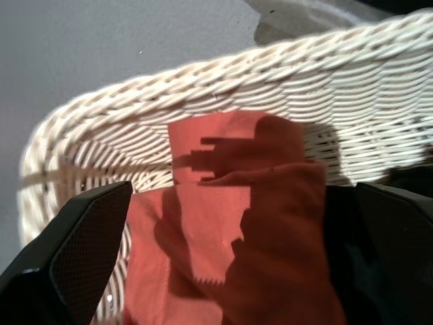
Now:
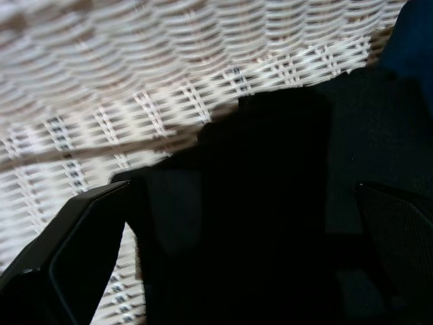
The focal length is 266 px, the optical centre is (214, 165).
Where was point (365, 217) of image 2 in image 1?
on the gripper
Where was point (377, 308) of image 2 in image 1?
out of view
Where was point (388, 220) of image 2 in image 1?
on the gripper
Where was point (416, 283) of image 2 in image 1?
on the gripper
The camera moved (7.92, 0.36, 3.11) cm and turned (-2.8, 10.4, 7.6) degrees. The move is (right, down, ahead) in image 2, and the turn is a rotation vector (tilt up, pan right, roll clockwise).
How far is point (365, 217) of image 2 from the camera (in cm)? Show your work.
In image 1: it moves with the camera, so can't triangulate
Depth by eye ≈ 10.0 cm
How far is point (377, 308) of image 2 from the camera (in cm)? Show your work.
In image 1: out of view, so can't triangulate
Depth by eye ≈ 12.6 cm
